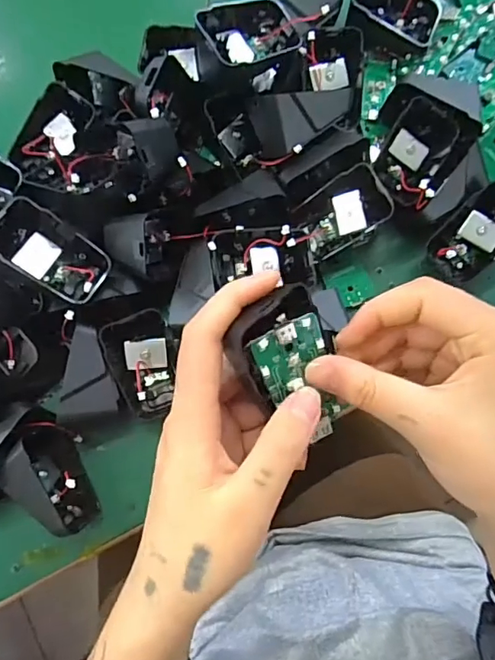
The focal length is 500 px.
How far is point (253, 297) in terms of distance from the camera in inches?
8.59

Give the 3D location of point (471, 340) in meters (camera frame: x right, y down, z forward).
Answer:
(0.093, 0.005, 0.210)

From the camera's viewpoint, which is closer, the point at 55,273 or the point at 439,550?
the point at 55,273

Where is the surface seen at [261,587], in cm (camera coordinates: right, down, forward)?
(1.1, 19.9, 38.4)

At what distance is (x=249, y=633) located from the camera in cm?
33.2

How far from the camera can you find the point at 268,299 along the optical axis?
220 mm

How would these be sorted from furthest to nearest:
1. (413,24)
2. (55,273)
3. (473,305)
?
(413,24) → (55,273) → (473,305)

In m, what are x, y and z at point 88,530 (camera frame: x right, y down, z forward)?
(-0.108, 0.136, 0.338)

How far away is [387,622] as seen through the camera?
0.34 m

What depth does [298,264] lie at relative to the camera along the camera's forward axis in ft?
1.15

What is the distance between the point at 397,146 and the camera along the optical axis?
14.74 inches

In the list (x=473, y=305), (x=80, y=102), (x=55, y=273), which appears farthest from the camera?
(x=80, y=102)

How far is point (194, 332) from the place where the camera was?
0.21 meters

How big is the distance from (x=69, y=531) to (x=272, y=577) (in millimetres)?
163

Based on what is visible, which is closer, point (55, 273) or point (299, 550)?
point (55, 273)

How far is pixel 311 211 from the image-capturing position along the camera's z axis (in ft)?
1.20

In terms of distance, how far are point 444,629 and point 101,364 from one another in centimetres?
27.7

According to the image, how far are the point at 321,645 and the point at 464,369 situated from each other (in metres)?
0.23

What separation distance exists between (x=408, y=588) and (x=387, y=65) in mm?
409

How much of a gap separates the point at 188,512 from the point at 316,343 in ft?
0.30

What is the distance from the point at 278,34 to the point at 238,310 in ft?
0.80

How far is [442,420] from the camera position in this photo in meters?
0.21

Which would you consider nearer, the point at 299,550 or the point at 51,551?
the point at 51,551
